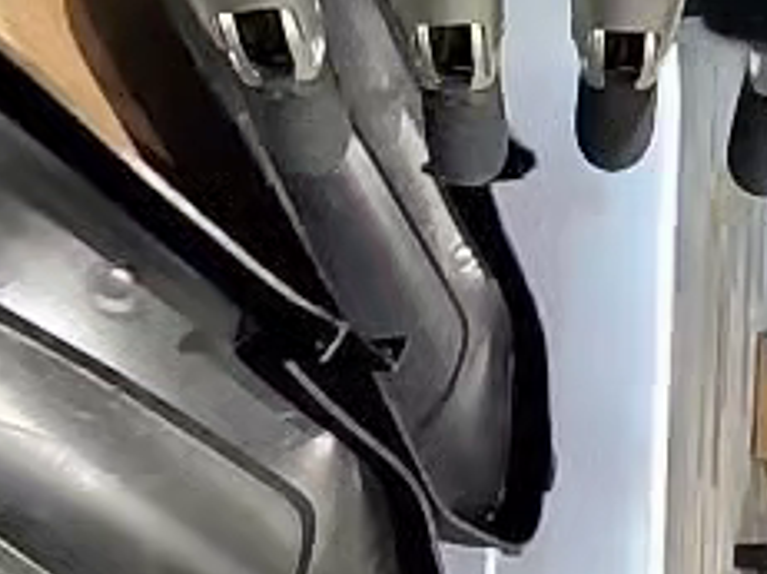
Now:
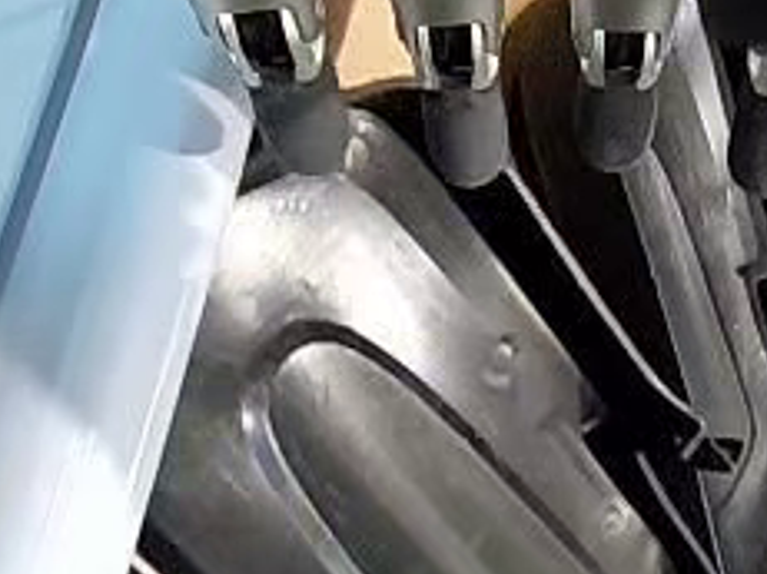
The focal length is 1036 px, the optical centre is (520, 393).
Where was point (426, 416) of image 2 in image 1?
[36, 353]
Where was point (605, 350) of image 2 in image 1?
[219, 260]
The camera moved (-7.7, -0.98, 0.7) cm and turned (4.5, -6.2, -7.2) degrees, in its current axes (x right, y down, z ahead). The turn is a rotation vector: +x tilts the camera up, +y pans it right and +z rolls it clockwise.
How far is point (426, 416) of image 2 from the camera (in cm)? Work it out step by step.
Same point in image 1: (36, 353)
Lens distortion: small
With the camera's turn undone = (36, 353) rotated by (-4.5, 6.2, 7.2) degrees = (170, 383)
Disparity in x = 170 − 426 = -256 px
Pixels from centre = 170 − 520 = -350 px
Depth = (focal length × move right − pixels from centre × move ahead) / disparity = (1036 × (-7.7) − (-350) × 0.7) / (-256) = (-7977.2 − (-245)) / (-256) = -7732.2 / (-256) = 30.2 cm
